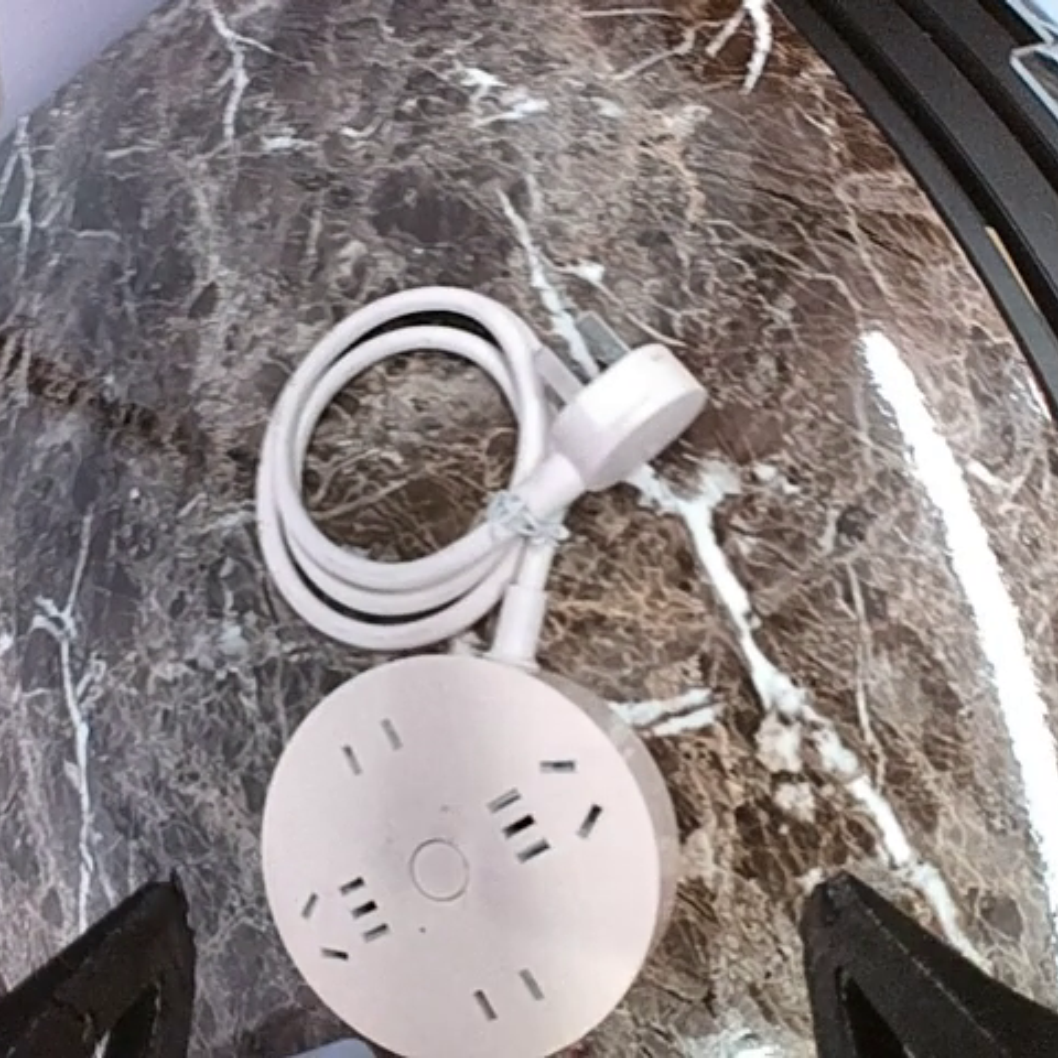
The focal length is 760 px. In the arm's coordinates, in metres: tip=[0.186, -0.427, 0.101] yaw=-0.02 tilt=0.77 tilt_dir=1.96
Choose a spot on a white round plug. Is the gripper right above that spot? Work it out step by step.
White round plug: pixel (472, 854)
Spot straight below the gripper: (609, 862)
Gap right in the picture ~ -0.031 m
Gap up in the picture ~ 0.001 m
Picture right, in the arm's axes = (cos(yaw), sin(yaw)) = (cos(-0.02), sin(-0.02)) = (1.000, -0.020)
Picture up, in the arm's axes = (-sin(yaw), cos(yaw)) = (0.020, 1.000)
Move = gap right * picture right + gap up * picture up = -0.031 * (1.000, -0.020) + 0.001 * (0.020, 1.000) = (-0.031, 0.002) m
New position = tip + move = (0.186, -0.427) + (-0.031, 0.002) = (0.155, -0.425) m
Distance to move = sqrt((-0.031)**2 + 0.002**2) = 0.031 m
Lined up (within 0.02 m)? 0.031 >= 0.02, so no
